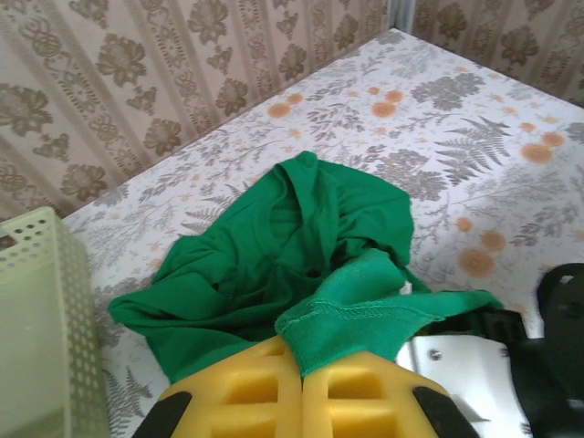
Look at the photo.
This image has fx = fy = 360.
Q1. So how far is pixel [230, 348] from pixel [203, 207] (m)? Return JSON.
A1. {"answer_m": 0.243}

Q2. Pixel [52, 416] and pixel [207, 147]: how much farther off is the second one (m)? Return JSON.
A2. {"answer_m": 0.221}

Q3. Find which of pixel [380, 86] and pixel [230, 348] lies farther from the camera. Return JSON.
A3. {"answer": "pixel [380, 86]"}

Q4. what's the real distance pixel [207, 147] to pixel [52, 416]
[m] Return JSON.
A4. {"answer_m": 0.413}

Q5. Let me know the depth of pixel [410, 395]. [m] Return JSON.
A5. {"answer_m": 0.062}

